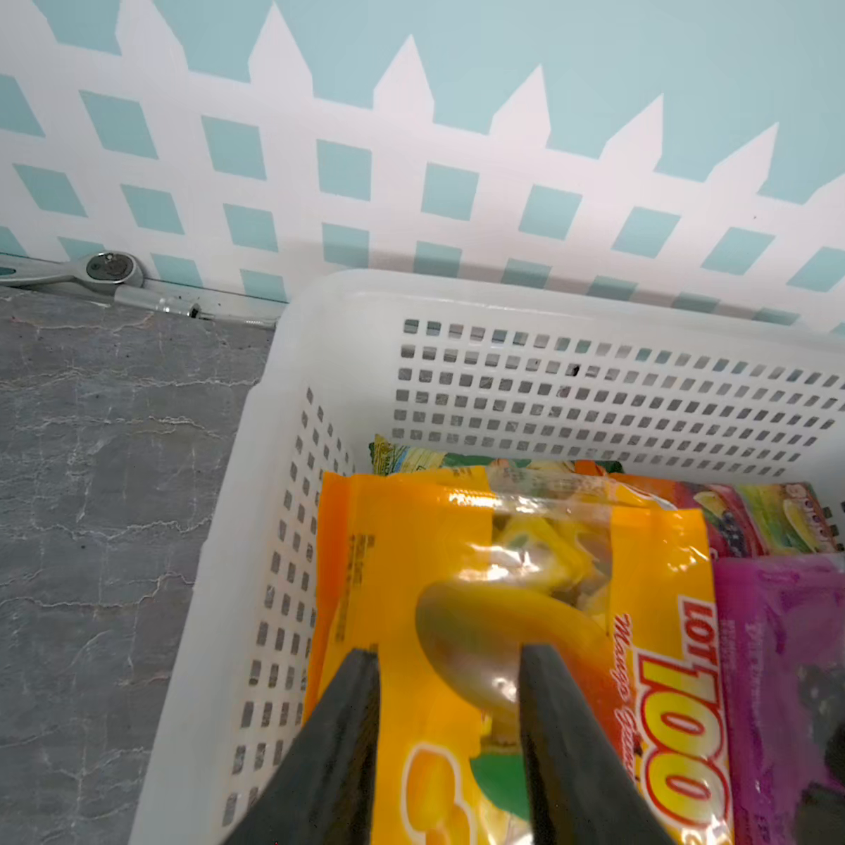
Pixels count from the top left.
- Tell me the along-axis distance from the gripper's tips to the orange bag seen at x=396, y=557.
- 2.7 in
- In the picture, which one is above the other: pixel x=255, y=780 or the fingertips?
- The fingertips
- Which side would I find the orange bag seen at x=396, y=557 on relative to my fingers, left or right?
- Left
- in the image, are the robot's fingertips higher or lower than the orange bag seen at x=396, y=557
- Lower
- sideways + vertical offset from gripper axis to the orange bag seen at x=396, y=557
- Left 0.7 in; down 1.4 in
